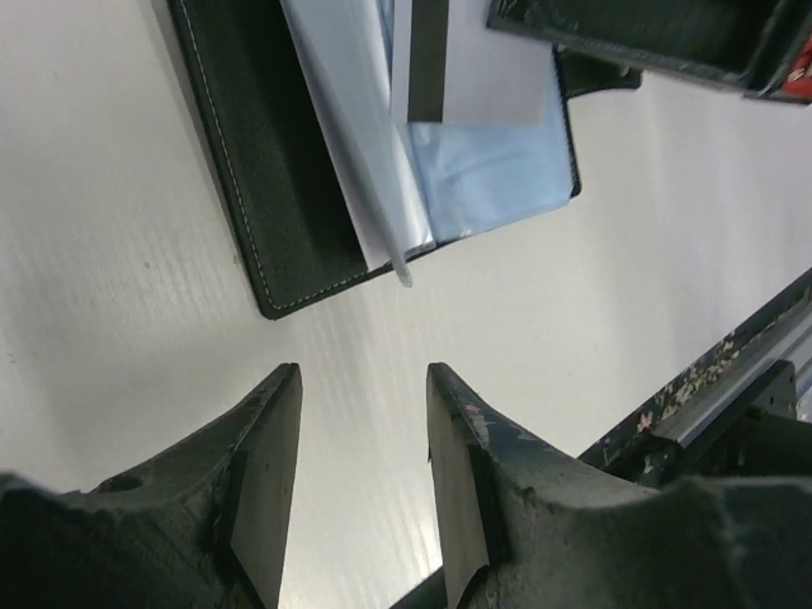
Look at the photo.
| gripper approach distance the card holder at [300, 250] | 1.9in |
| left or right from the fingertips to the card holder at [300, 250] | Left |
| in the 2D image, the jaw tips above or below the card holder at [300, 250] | Below |
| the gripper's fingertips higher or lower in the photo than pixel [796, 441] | Higher |
